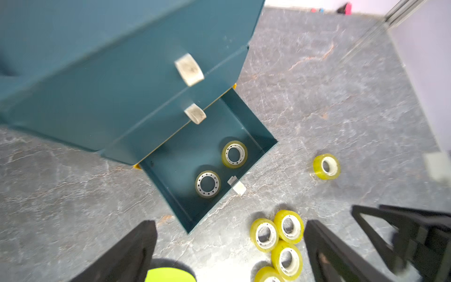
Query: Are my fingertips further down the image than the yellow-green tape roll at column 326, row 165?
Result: yes
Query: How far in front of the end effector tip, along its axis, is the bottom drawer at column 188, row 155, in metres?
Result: approx. 0.18 metres
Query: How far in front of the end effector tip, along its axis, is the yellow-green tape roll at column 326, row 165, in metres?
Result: approx. 0.21 metres
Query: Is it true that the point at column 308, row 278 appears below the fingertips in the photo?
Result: yes
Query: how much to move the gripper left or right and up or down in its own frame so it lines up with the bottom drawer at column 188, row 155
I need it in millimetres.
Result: 70 millimetres to the left, 67 millimetres down
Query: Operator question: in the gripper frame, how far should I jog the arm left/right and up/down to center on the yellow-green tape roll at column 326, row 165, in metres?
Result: 0.21 metres to the right, 0.11 metres down
